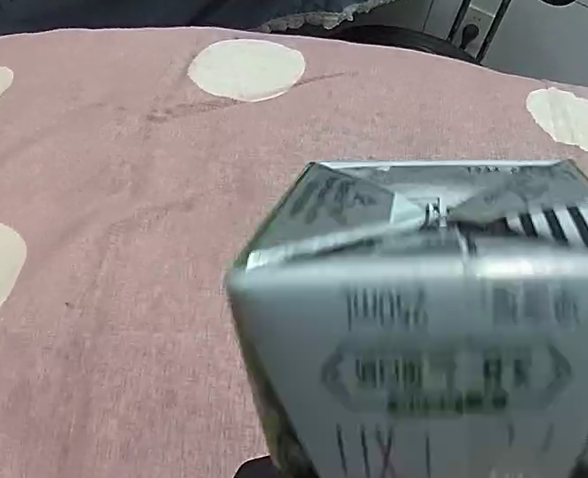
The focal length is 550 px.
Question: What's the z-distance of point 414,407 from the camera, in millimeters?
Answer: 58 millimeters

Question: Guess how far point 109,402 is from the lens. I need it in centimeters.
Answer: 17.1 centimeters

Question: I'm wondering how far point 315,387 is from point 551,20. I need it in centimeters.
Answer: 120.1 centimeters

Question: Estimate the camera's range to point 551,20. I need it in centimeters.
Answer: 101.8 centimeters

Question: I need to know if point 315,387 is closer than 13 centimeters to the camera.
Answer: yes

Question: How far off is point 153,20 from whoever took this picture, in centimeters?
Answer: 68.4 centimeters

